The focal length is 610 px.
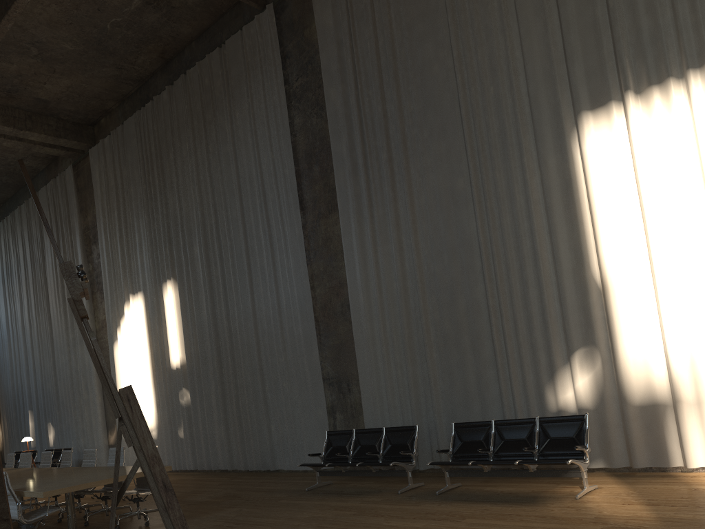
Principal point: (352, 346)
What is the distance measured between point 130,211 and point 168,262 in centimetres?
214

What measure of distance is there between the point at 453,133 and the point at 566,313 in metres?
3.11

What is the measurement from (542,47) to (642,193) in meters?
2.41

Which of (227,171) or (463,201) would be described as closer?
(463,201)

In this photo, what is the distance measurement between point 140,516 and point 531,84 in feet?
25.4

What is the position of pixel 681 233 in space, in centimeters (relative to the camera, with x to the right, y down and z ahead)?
(369, -127, 679)

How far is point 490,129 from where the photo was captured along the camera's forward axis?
27.2 ft

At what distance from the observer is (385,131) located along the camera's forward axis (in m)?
9.49

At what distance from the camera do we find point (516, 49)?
8.05 m

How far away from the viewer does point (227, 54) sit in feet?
39.8

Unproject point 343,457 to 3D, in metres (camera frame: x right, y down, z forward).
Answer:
(-0.13, 1.68, 9.18)

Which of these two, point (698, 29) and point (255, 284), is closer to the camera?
point (698, 29)

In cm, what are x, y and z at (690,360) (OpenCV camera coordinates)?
(379, 16, 678)

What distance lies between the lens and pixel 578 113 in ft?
24.4

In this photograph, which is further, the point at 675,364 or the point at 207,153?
the point at 207,153

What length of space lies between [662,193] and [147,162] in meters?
11.5

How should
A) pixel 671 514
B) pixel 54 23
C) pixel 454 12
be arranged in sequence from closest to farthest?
pixel 671 514 → pixel 454 12 → pixel 54 23

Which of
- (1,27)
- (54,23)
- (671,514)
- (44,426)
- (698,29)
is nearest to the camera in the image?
(671,514)

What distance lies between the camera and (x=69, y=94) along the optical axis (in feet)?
48.1

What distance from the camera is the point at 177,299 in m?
13.7

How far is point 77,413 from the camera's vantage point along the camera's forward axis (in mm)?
17435

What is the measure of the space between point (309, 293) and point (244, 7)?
19.7 feet

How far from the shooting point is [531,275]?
315 inches
